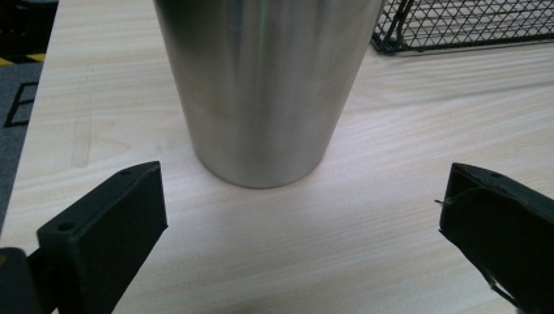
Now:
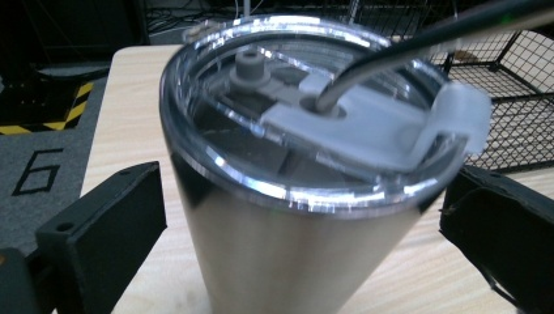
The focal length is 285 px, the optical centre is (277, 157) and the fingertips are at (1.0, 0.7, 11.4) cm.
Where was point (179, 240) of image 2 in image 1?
[160, 93]
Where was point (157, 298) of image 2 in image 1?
[134, 142]
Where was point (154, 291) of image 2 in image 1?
[131, 136]
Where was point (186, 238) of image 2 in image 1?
[168, 92]
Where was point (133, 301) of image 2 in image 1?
[107, 144]
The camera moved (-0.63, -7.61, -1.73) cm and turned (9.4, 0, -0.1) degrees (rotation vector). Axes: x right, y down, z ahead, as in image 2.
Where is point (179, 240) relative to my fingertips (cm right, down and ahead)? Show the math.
In image 1: (160, 93)
Lens distortion: small
Corrected for the turn = (160, 93) rotated by (-9.4, 0, 0.1) degrees = (163, 141)
Shift in y = 141 − 240 = -99 px
Pixels from centre = 141 − 157 = -16 px
Depth = (focal length × move down − pixels from centre × move ahead) / shift = (285 × (-7.61) − (-16) × (-1.73)) / (-99) = (-2168.85 − 27.68) / (-99) = -2196.53 / (-99) = 22.2 cm
Right of the camera = (x − centre x) × depth / focal length = (179 − 277) × 22.2 / 285 = -7.6 cm
Down from the camera = (y − centre y) × depth / focal length = (240 − 157) × 22.2 / 285 = 6.5 cm
From the fingertips = (right, down, depth) − fingertips = (-7.6, 6.5, 22.2) − (1.0, 0.7, 11.4) = (-8.6, 5.8, 10.8) cm
Would closing now pinch that exact spot? no
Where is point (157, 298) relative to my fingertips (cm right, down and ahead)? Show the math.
In image 1: (134, 142)
Lens distortion: small
Corrected for the turn = (134, 142) rotated by (-9.4, 0, 0.1) degrees = (133, 189)
Shift in y = 189 − 298 = -109 px
Pixels from centre = 189 − 157 = 32 px
Depth = (focal length × move down − pixels from centre × move ahead) / shift = (285 × (-7.61) − 32 × (-1.73)) / (-109) = (-2168.85 − (-55.36)) / (-109) = -2113.49 / (-109) = 19.4 cm
Right of the camera = (x − centre x) × depth / focal length = (157 − 277) × 19.4 / 285 = -8.2 cm
Down from the camera = (y − centre y) × depth / focal length = (298 − 157) × 19.4 / 285 = 9.6 cm
From the fingertips = (right, down, depth) − fingertips = (-8.2, 9.6, 19.4) − (1.0, 0.7, 11.4) = (-9.2, 8.9, 8.0) cm
Would closing now pinch that exact spot? no
